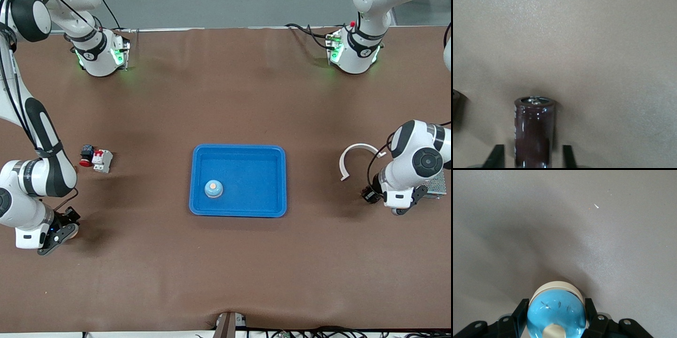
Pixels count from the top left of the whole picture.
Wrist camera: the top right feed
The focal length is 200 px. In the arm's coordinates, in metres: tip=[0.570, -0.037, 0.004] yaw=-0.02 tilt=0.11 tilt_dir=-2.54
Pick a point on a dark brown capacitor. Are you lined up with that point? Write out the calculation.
Dark brown capacitor: at (533, 139)
Where the gripper would land: (532, 162)
Error right in the image ~ 0.005 m
Error up in the image ~ 0.030 m
Image right, in the arm's axes = (cos(yaw), sin(yaw)) = (cos(-0.02), sin(-0.02)) = (1.000, -0.020)
Image up, in the arm's axes = (-sin(yaw), cos(yaw)) = (0.020, 1.000)
Move = error right * image right + error up * image up = 0.005 * (1.000, -0.020) + 0.030 * (0.020, 1.000) = (0.006, 0.030) m
Target = tip + move = (0.570, -0.037) + (0.006, 0.030) = (0.576, -0.007) m
Distance to move = sqrt(0.006**2 + 0.030**2) = 0.031 m
Lined up (within 0.02 m)? 0.031 >= 0.02, so no
